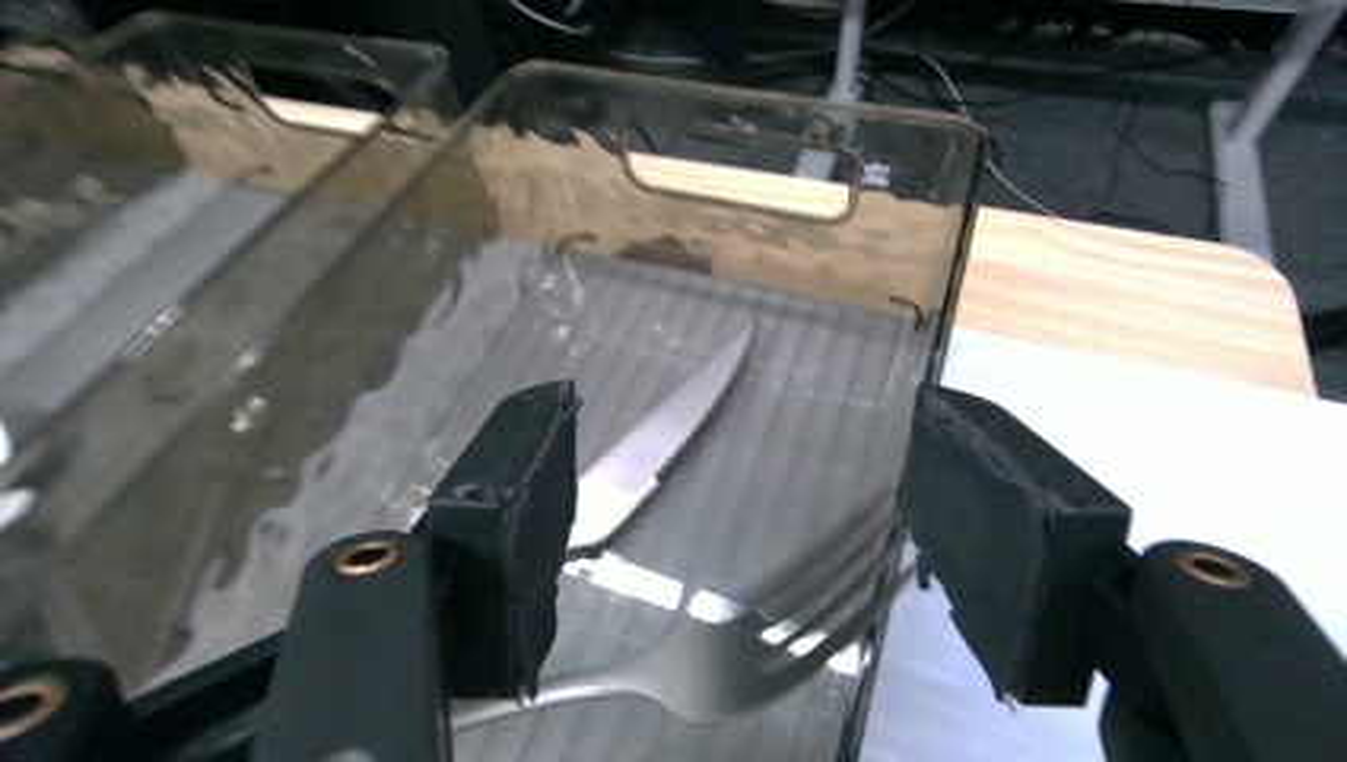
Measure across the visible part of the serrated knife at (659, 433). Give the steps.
Actual span ≈ 1.7 cm
Edges: (642, 416), (678, 452)
Apparent span = √((678 - 642)² + (452 - 416)²) = 51 px
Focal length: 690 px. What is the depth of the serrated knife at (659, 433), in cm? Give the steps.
Depth = focal length × actual span / apparent span = 690 × 1.7 / 51 = 23.0 cm
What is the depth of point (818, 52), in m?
1.657
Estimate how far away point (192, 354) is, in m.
0.182
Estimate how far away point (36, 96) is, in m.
0.269
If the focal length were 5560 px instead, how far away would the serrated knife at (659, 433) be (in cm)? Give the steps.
Depth = focal length × actual span / apparent span = 5560 × 1.7 / 51 = 185.3 cm
